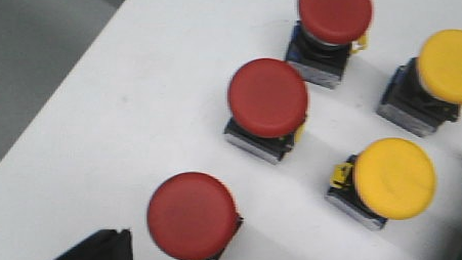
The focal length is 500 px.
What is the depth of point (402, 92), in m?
0.28
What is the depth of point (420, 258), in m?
0.30
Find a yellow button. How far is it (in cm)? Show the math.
Position in the image: (393, 169)
Opposite edges: (353, 178), (435, 178)
Size in pixels = 435 - 353 = 82 px
True size: about 3.8 cm
Distance = focal length * true size / size in pixels = 500 * 3.8 / 82 = 23.2 cm
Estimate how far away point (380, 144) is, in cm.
23.5
